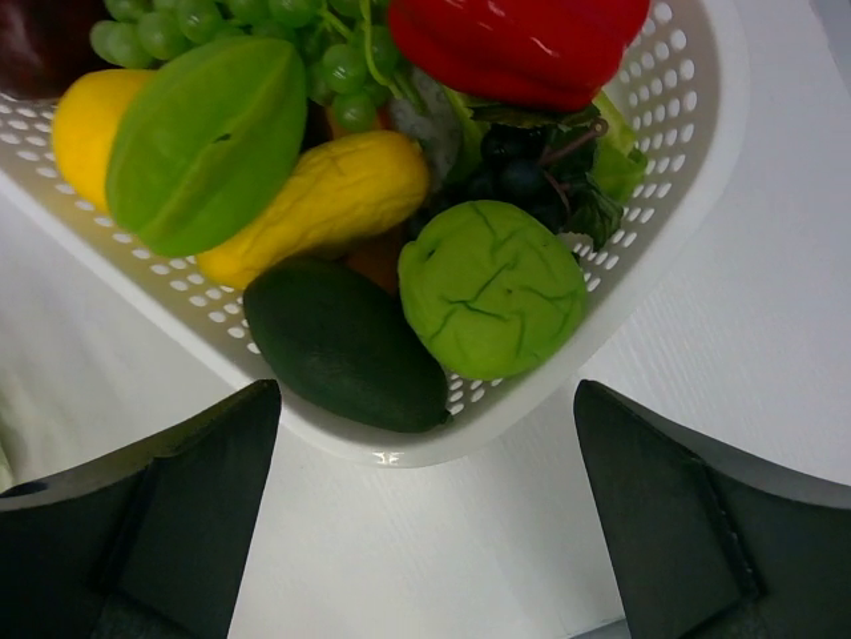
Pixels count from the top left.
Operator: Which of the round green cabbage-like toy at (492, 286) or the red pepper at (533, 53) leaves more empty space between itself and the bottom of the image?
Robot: The red pepper
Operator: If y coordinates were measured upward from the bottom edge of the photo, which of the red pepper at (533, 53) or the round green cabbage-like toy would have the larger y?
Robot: The red pepper
